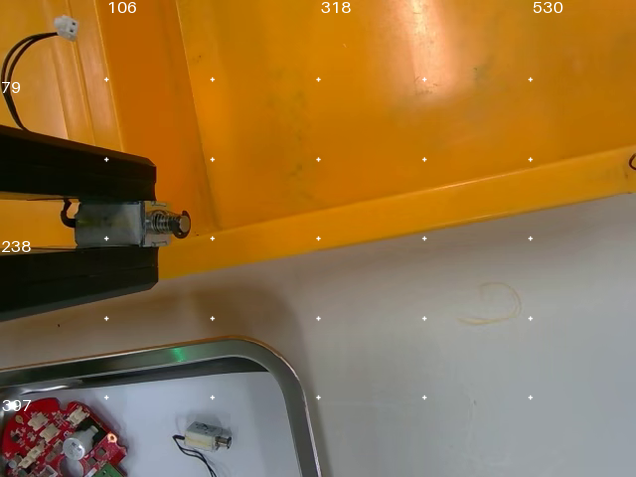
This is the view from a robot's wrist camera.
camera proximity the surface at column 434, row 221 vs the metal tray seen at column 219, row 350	the surface at column 434, row 221
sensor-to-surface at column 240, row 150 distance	238 millimetres
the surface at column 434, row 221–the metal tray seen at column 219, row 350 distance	137 millimetres
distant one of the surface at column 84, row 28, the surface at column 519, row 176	the surface at column 84, row 28
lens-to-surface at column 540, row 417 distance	207 millimetres
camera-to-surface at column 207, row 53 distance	241 millimetres
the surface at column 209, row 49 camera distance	240 millimetres
